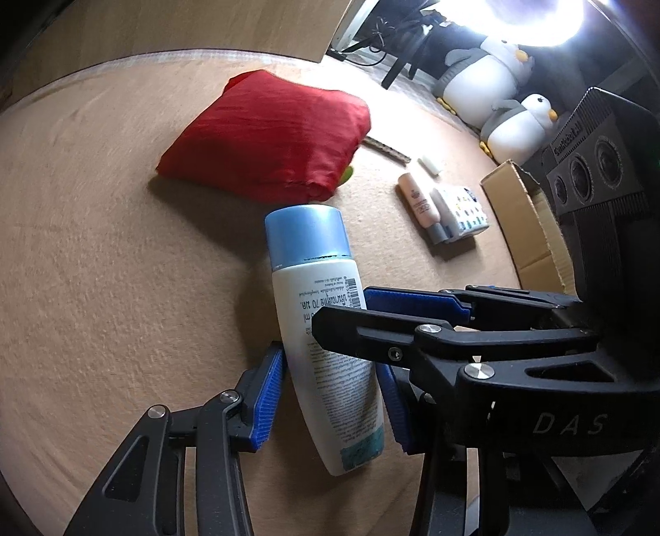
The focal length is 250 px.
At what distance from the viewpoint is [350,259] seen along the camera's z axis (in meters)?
0.124

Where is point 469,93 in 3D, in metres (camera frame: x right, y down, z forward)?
(0.290, -0.397, 0.368)

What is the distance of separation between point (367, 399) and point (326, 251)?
73 millimetres

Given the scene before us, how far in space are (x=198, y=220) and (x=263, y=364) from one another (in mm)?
98

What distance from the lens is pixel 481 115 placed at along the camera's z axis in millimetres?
395

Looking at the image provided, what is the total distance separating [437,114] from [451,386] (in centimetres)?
49.5

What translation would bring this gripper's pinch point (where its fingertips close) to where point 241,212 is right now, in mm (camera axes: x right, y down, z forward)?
(-58, -79, 21)

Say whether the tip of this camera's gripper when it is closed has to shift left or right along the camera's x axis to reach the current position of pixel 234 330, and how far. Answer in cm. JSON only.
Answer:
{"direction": "left", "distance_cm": 5.2}

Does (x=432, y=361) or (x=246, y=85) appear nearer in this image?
(x=432, y=361)

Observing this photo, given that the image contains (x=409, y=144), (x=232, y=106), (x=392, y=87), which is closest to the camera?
(x=232, y=106)

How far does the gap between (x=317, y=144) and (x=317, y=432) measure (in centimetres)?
15.2

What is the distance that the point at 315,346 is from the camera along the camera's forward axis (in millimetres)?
107

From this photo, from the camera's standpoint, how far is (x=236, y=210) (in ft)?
0.494

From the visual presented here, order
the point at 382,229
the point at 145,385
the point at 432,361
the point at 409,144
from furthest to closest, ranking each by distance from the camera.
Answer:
the point at 409,144 → the point at 382,229 → the point at 145,385 → the point at 432,361

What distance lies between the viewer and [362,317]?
91mm

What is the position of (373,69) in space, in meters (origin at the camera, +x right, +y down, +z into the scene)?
(0.078, -0.401, 0.351)

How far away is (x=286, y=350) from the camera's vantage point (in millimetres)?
114

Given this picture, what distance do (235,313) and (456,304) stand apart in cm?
11.4

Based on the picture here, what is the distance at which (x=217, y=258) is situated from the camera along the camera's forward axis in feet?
0.447

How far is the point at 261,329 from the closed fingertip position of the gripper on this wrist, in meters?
0.040

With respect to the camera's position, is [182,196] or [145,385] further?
[182,196]

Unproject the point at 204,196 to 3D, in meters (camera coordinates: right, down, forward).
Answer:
(-0.083, -0.055, 0.144)

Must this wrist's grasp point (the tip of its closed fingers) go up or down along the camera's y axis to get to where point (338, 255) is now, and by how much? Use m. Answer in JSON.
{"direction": "up", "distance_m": 0.047}

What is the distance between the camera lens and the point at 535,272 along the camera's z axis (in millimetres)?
257

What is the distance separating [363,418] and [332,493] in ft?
0.210

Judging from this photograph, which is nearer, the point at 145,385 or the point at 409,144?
the point at 145,385

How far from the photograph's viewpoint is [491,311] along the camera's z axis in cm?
11.0
